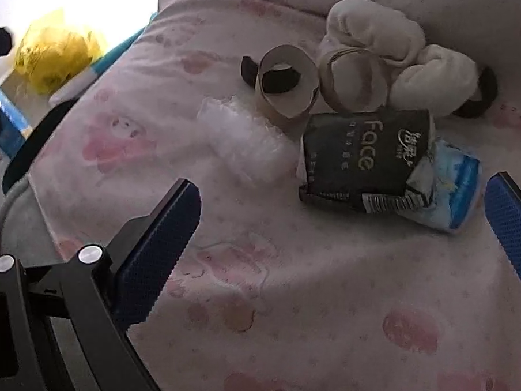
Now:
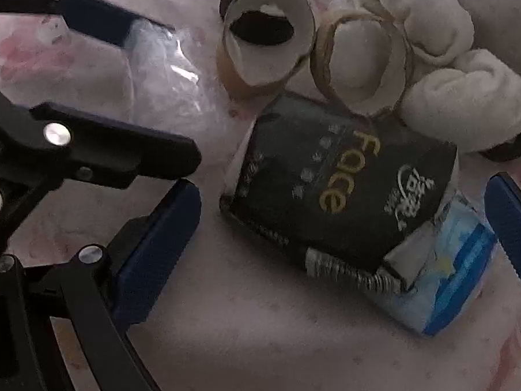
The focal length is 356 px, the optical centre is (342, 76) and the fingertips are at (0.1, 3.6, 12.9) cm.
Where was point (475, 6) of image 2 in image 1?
[419, 14]
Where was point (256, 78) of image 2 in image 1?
[291, 113]
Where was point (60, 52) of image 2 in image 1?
[143, 140]
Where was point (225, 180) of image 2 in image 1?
[298, 177]
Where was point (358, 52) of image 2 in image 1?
[350, 75]
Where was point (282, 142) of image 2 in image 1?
[324, 142]
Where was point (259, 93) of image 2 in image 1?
[296, 121]
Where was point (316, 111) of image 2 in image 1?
[337, 118]
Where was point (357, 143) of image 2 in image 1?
[368, 127]
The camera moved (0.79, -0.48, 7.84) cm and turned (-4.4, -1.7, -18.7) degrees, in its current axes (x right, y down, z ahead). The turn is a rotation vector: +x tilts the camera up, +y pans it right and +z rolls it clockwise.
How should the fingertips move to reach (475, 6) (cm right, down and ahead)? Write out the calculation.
Same point in image 1: (419, 14)
Lens distortion: too large to triangulate
Depth ≈ 19.9 cm
Right of the camera ≈ 8.0 cm
Down from the camera ≈ -4.1 cm
Offset = (right, down, depth) - fingertips = (8.0, -4.1, 19.9) - (0.1, 3.6, 12.9) = (7.9, -7.7, 7.0) cm
Would the fingertips close on that exact spot? no
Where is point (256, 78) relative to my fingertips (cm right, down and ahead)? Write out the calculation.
Same point in image 1: (291, 113)
Lens distortion: small
Corrected for the turn = (291, 113) rotated by (4.4, 1.7, 18.7) degrees = (297, 69)
Disparity in x = 297 - 256 = 41 px
Pixels from centre = 297 - 342 = -45 px
Depth = (focal length × move right - pixels from centre × move ahead) / disparity = (356 × 0.79 - (-45) × 7.84) / 41 = (281.24 - (-352.8)) / 41 = 634.04 / 41 = 15.5 cm
Right of the camera = (x - centre x) × depth / focal length = (256 - 342) × 15.5 / 356 = -3.7 cm
Down from the camera = (y - centre y) × depth / focal length = (78 - 76) × 15.5 / 356 = 0.1 cm
Offset = (right, down, depth) - fingertips = (-3.7, 0.1, 15.5) - (0.1, 3.6, 12.9) = (-3.8, -3.5, 2.6) cm
Would the fingertips close on that exact spot? no
